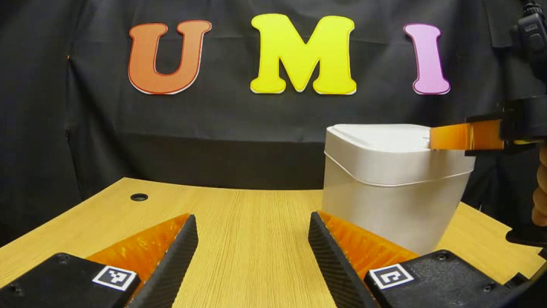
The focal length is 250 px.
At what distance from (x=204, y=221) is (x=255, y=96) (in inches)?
16.90

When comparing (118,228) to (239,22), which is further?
(239,22)

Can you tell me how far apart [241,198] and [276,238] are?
21.7cm

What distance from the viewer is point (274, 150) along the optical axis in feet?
2.40

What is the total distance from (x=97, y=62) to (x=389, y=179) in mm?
911

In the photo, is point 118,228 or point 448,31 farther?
point 448,31

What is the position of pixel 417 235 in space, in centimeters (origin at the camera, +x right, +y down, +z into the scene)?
(19.6, 13.5, 27.7)

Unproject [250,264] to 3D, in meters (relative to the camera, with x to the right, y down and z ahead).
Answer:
(-0.037, 0.232, 0.407)

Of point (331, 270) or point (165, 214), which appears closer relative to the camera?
point (331, 270)

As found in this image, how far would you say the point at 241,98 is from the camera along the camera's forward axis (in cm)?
71.0

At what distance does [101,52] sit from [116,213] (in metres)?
0.62

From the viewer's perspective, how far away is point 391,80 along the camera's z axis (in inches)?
28.58

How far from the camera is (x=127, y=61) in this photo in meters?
0.65

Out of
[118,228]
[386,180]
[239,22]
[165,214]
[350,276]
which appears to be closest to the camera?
[350,276]

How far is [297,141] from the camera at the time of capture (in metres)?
0.73

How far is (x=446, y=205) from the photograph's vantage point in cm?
26.1

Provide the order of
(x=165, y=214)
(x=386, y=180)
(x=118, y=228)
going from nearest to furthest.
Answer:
1. (x=386, y=180)
2. (x=118, y=228)
3. (x=165, y=214)

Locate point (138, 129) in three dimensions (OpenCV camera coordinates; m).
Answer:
(-0.426, -0.075, 0.687)

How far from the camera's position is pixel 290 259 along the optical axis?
42.7 cm

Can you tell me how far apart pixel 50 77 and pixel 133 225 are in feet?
2.18

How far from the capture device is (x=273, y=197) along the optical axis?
0.69 m

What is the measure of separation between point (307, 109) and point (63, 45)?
0.94 metres

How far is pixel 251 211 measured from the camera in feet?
2.00
